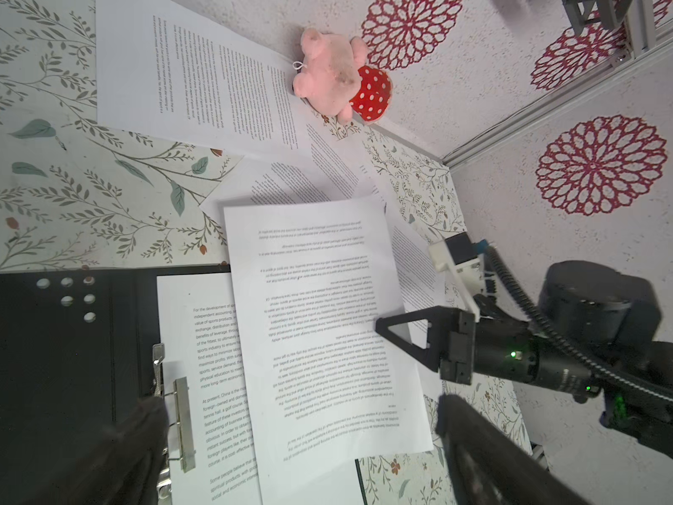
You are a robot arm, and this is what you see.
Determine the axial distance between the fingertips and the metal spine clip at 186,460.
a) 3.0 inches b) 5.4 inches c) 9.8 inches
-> a
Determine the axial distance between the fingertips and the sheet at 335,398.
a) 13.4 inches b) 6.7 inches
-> b
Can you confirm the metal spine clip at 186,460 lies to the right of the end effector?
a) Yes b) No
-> b
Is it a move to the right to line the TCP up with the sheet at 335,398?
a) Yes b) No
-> a
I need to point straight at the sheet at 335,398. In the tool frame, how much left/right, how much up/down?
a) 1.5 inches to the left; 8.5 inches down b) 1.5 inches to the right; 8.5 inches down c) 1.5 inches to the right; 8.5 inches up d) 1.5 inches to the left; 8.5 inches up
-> b
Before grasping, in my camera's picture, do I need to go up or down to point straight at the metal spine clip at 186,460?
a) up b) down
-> b
